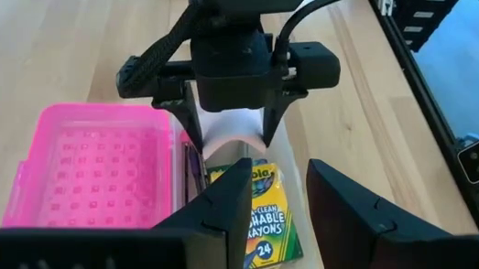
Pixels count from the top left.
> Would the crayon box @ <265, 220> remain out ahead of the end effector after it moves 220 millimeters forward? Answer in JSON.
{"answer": false}
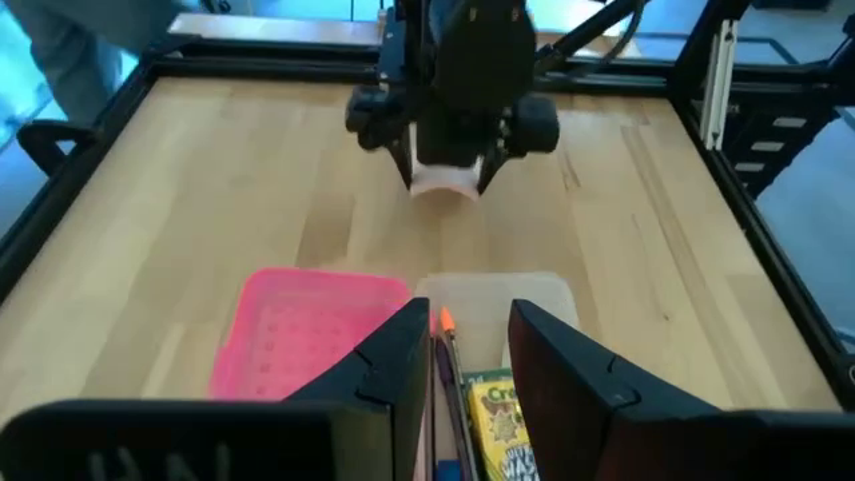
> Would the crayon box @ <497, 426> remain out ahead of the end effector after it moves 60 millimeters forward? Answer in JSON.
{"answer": true}
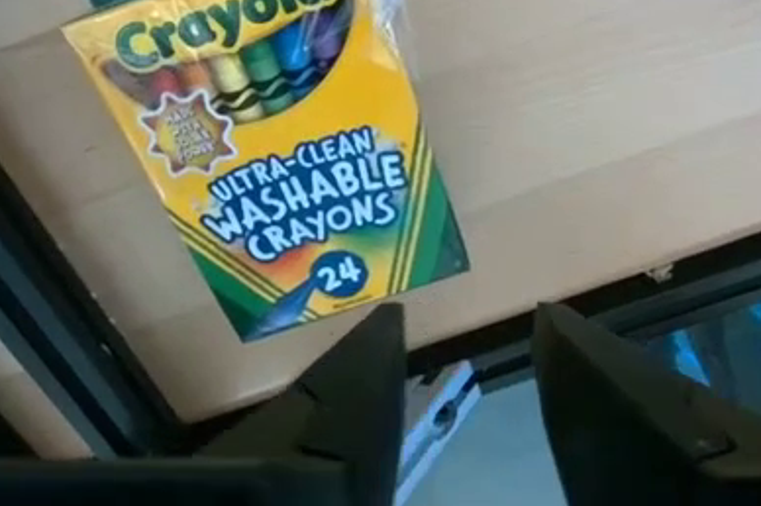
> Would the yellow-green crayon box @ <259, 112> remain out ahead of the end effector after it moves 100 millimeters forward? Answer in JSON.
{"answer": false}
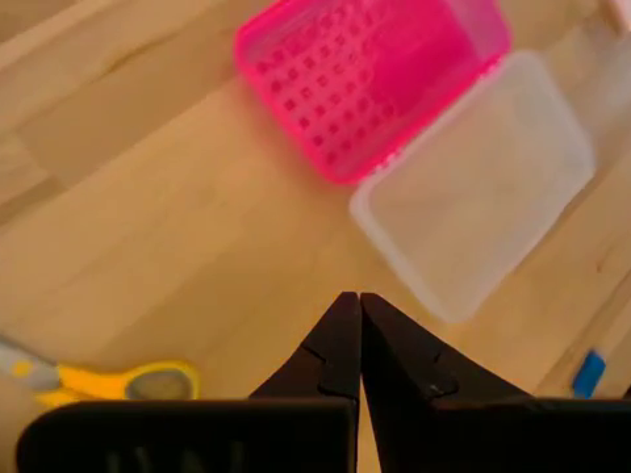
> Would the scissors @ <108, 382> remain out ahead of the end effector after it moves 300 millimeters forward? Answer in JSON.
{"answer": false}
